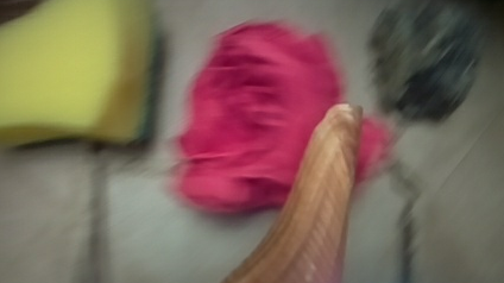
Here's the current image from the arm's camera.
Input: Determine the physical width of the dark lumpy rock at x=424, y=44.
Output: The dark lumpy rock at x=424, y=44: about 1.3 inches.
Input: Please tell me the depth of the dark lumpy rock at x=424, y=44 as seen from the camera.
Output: 4.7 inches, roughly.
